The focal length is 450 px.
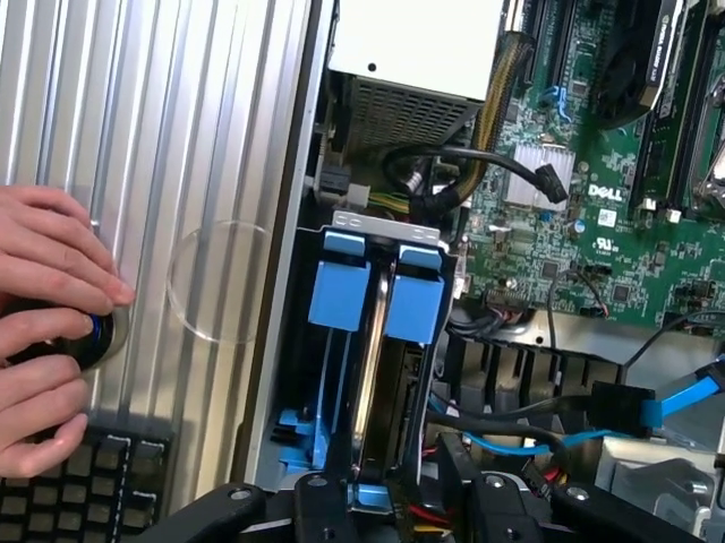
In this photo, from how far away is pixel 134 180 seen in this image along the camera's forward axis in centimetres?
33.6

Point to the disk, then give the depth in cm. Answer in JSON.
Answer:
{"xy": [365, 390], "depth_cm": 19.7}

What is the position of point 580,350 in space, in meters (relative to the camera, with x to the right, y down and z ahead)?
(0.176, 0.059, 0.356)

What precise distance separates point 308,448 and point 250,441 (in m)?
0.054

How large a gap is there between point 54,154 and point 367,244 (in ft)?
0.923

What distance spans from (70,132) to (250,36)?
0.153 m

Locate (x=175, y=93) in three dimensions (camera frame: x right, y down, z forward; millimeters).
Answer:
(-141, -139, 334)

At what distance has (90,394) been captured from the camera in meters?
0.342

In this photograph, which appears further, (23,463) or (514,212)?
(514,212)

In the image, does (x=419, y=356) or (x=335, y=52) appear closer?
(x=335, y=52)

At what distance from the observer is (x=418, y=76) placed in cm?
17.2

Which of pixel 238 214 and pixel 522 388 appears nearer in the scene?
pixel 522 388

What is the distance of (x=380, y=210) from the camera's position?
0.256 meters

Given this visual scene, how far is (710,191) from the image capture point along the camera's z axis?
0.330 metres

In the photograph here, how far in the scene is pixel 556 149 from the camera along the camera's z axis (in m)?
0.319

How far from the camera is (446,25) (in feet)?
0.563

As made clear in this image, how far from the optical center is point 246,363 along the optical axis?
350mm

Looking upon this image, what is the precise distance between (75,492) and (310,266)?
0.263m
